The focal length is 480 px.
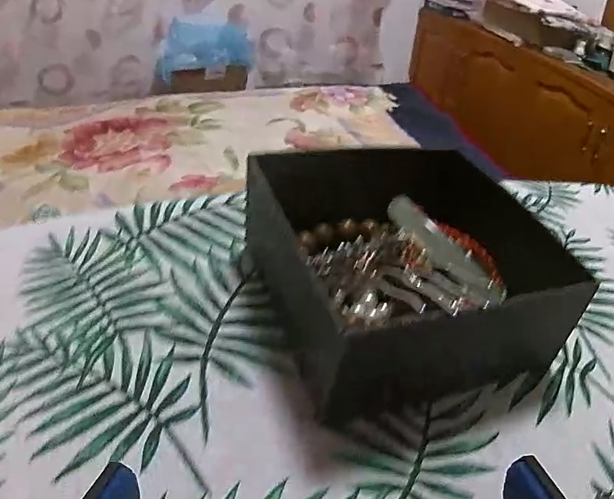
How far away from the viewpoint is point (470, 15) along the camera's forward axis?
6.024 feet

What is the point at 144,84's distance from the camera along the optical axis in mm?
1891

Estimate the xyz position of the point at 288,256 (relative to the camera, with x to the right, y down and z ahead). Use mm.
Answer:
(-7, 3, 190)

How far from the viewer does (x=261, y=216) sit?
8.83 inches

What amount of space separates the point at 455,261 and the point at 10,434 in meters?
0.20

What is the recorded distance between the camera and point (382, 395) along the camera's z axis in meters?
0.18

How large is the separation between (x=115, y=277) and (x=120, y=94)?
1.90m

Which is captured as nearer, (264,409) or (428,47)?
(264,409)

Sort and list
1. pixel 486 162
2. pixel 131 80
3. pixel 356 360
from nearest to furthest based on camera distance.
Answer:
pixel 356 360 → pixel 486 162 → pixel 131 80

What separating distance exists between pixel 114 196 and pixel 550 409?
0.82 m

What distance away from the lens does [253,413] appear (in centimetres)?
18.5

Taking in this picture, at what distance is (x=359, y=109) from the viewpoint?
1.32m

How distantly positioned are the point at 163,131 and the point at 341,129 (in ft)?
1.43

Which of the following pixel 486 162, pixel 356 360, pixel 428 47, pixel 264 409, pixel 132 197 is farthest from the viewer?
pixel 428 47

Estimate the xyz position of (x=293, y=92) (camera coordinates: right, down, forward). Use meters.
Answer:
(-0.042, -0.463, 1.365)

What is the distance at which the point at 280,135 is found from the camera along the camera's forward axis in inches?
44.57

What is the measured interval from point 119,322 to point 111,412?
52 mm

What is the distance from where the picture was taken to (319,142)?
1.12 m

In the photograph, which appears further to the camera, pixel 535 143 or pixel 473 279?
pixel 535 143

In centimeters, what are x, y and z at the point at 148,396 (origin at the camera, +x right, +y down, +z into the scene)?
(-6.6, 5.9, 18.6)

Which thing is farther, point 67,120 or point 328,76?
point 328,76

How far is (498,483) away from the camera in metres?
0.17

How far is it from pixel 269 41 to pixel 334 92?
749 mm
